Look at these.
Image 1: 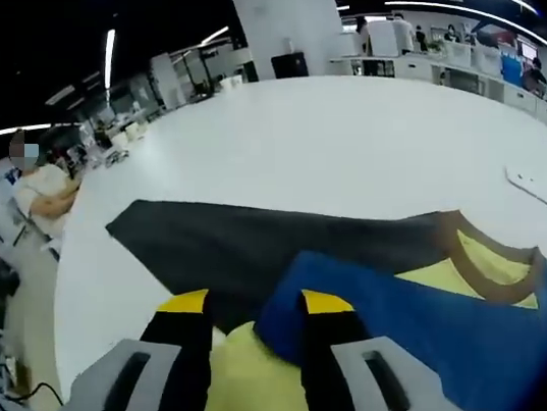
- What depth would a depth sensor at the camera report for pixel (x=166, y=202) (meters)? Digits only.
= 0.310
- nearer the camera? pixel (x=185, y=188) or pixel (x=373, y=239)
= pixel (x=373, y=239)
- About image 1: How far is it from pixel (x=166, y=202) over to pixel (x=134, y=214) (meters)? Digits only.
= 0.065
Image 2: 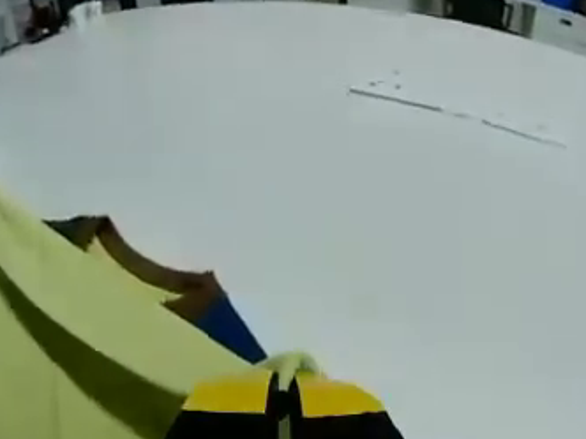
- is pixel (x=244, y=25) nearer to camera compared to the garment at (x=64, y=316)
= no
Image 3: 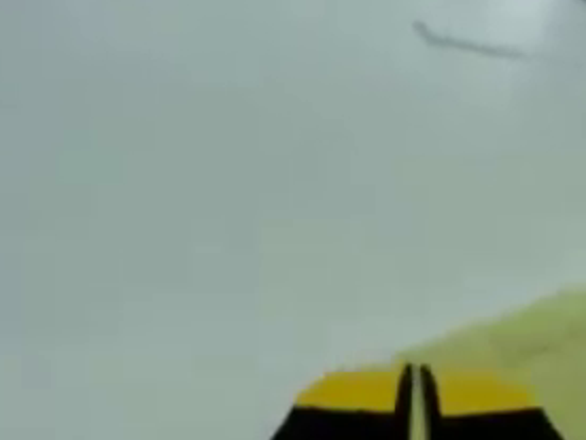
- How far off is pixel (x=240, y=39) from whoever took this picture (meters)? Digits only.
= 0.380
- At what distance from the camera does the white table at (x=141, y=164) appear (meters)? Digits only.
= 0.254
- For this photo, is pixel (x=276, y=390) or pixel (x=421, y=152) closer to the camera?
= pixel (x=276, y=390)
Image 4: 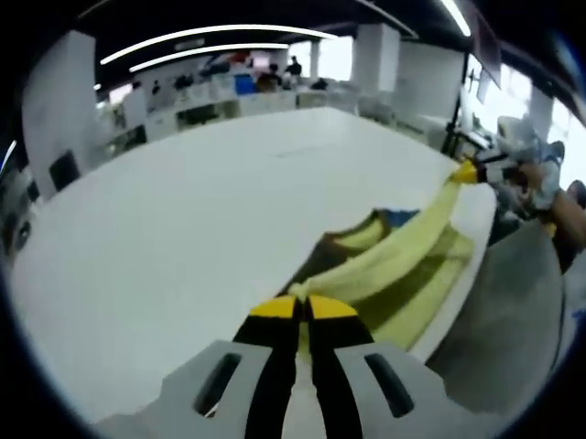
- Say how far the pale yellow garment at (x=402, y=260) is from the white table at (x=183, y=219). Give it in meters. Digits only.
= 0.371
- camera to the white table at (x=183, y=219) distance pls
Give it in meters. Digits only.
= 0.333
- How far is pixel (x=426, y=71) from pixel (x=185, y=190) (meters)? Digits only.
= 5.087
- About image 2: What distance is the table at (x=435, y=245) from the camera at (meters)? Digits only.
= 0.252
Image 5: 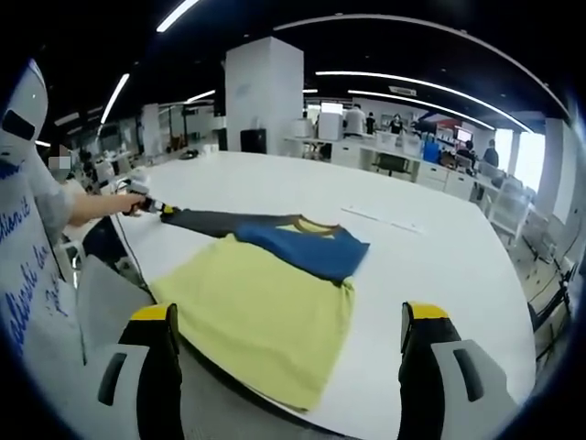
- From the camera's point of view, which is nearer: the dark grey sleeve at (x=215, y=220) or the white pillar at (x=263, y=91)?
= dark grey sleeve
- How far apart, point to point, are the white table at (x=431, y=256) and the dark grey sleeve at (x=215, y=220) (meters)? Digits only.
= 0.632
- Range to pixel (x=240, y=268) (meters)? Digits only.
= 0.389
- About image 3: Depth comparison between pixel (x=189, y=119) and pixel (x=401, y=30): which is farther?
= pixel (x=401, y=30)
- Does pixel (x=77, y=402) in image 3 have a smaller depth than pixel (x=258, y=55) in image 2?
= yes
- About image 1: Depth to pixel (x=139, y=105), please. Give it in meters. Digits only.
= 4.483
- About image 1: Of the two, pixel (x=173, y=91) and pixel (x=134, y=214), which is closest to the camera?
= pixel (x=134, y=214)
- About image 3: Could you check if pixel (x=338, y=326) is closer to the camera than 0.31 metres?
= yes
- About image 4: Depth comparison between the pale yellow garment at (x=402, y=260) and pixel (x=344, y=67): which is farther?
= pixel (x=344, y=67)
